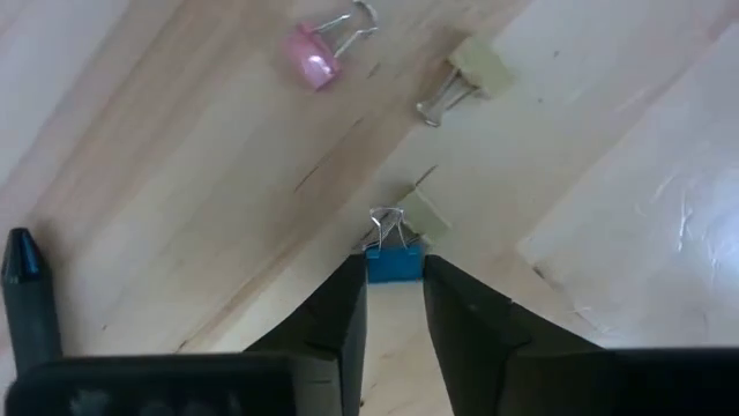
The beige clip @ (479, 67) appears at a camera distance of 9.9 cm.
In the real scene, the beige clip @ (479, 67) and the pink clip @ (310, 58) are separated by 4.4 cm, point to point.
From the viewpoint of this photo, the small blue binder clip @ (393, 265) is 10.3 cm away.
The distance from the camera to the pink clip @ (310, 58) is 9.5 cm.
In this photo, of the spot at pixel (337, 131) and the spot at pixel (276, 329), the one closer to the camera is the spot at pixel (276, 329).
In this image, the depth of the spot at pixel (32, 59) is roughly 9.0 cm.
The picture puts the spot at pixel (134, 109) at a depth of 9.5 cm.
